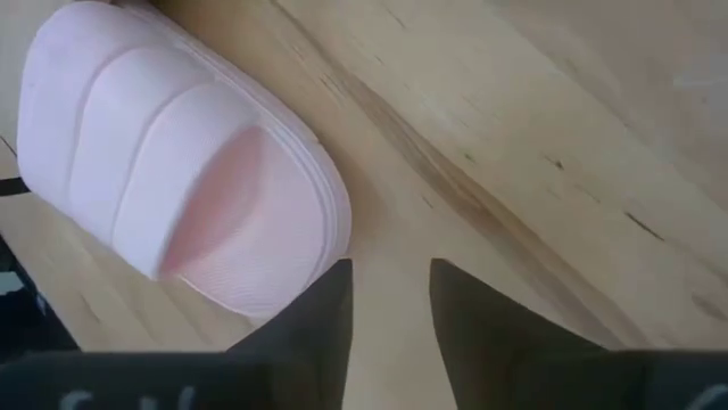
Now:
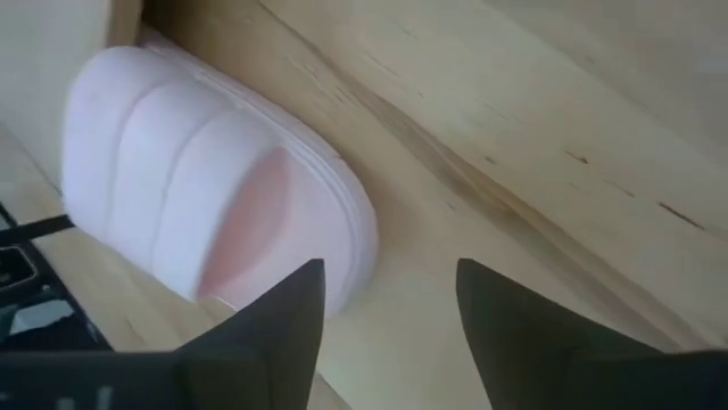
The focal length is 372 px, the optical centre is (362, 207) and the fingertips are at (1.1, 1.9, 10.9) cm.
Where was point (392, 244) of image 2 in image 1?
[362, 231]
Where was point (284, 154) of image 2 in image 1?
[262, 133]
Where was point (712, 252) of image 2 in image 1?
[669, 263]
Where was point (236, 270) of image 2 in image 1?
[201, 249]
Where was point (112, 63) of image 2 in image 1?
[82, 17]
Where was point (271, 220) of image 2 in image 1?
[243, 200]
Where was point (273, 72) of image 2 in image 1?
[259, 49]
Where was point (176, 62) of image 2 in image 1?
[155, 26]
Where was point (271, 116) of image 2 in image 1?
[251, 93]
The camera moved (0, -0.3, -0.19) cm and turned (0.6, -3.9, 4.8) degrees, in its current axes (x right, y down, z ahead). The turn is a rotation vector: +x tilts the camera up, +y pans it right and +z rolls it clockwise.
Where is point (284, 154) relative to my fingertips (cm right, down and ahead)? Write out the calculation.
In image 1: (262, 133)
Lens distortion: small
Without the rotation = (262, 133) rotated by (-0.6, 3.9, -4.8) degrees = (283, 146)
Parallax in y = 146 - 154 = -8 px, too small to triangulate
Depth ≈ 15.0 cm
Right of the camera = (x - centre x) · depth / focal length = (284 - 362) · 15.0 / 372 = -3.1 cm
Down from the camera = (y - centre y) · depth / focal length = (154 - 207) · 15.0 / 372 = -2.1 cm
From the fingertips = (right, down, depth) - fingertips = (-3.1, -2.1, 15.0) - (1.1, 1.9, 10.9) = (-4.2, -4.0, 4.1) cm
Between the fingers? no
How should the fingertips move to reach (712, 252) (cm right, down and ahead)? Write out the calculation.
In image 1: (669, 263)
Lens distortion: small
Without the rotation = (669, 263) rotated by (-0.6, 3.9, -4.8) degrees = (719, 242)
Parallax in y = 242 - 252 = -10 px
Pixels from centre = 242 - 207 = 35 px
Depth = (focal length · move down - pixels from centre · move ahead) / parallax = (372 · (-0.3) - 35 · (-0.19)) / (-10) = (-111.6 - (-6.65)) / (-10) = -104.95 / (-10) = 10.5 cm
Right of the camera = (x - centre x) · depth / focal length = (712 - 362) · 10.5 / 372 = 9.9 cm
Down from the camera = (y - centre y) · depth / focal length = (252 - 207) · 10.5 / 372 = 1.3 cm
From the fingertips = (right, down, depth) - fingertips = (9.9, 1.3, 10.5) - (1.1, 1.9, 10.9) = (8.8, -0.6, -0.4) cm
Between the fingers? no
